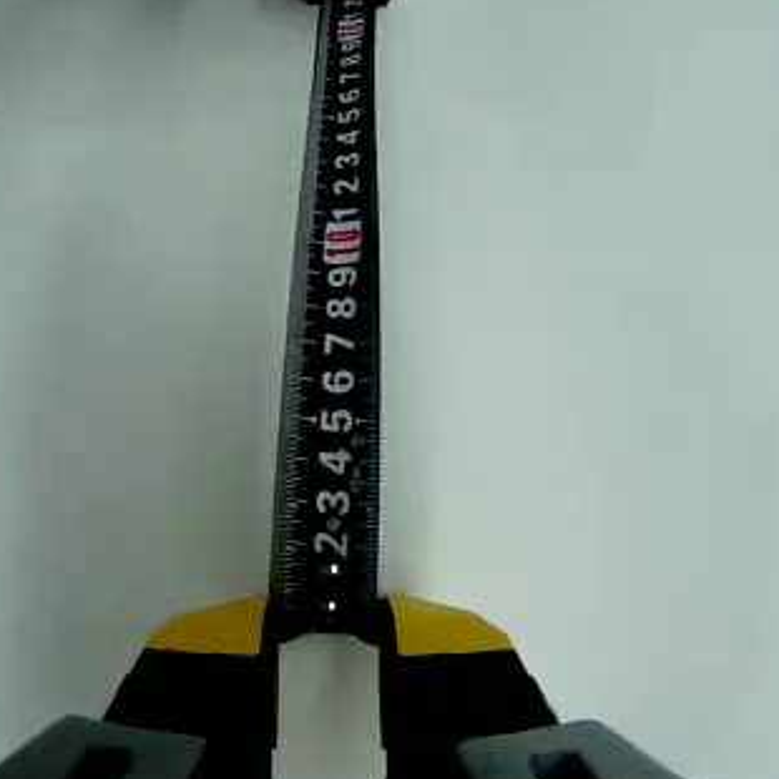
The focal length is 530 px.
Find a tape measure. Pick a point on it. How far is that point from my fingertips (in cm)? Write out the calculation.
Where the fingertips would meet: at (353, 589), depth ≈ 12.5 cm
Tape measure: at (322, 556), depth ≈ 11.5 cm
Ahead = object depth − fingertip depth = 11.5 − 12.5 = -1.0 cm
Right of the fingertips ≈ -0.8 cm
Down from the fingertips ≈ -1.4 cm
Straight-line distance = √(ahead² + right² + down²) = √((-1.0)² + (-0.8)² + (-1.4)²) = 1.9 cm
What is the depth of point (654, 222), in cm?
16.5
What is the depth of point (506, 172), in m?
0.17
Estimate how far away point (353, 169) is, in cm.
15.6
